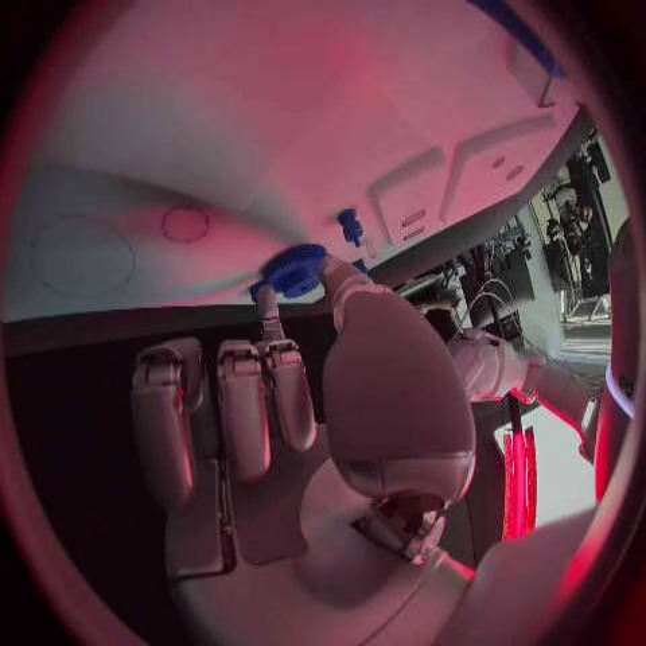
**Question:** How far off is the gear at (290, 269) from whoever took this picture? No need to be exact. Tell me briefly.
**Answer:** About 14 cm.

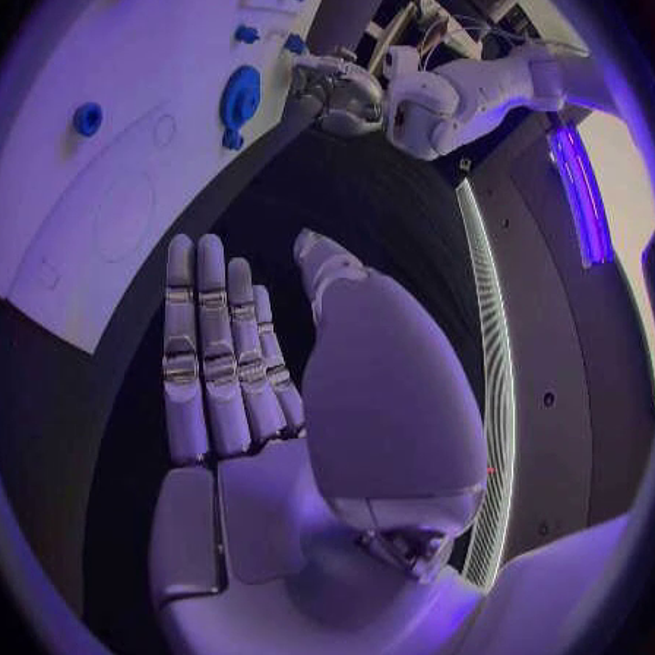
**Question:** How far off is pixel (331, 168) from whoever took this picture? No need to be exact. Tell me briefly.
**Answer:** About 103 cm.

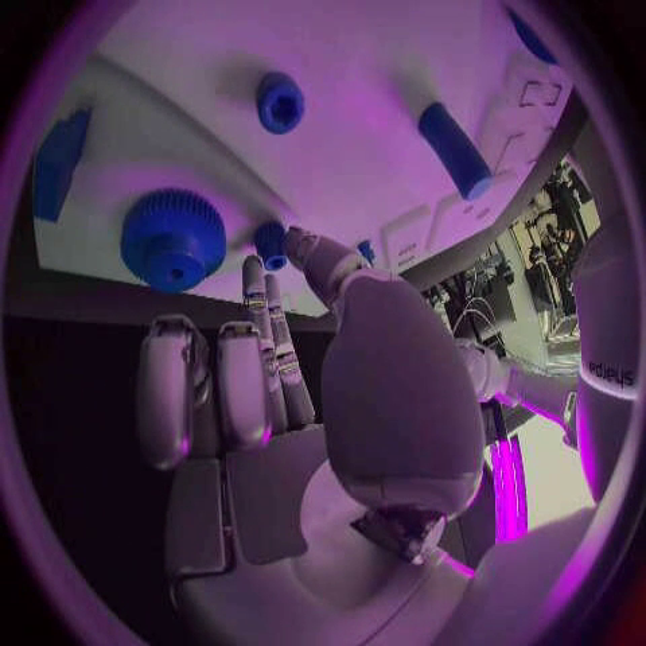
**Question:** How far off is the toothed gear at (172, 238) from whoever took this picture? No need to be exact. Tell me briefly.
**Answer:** About 7 cm.

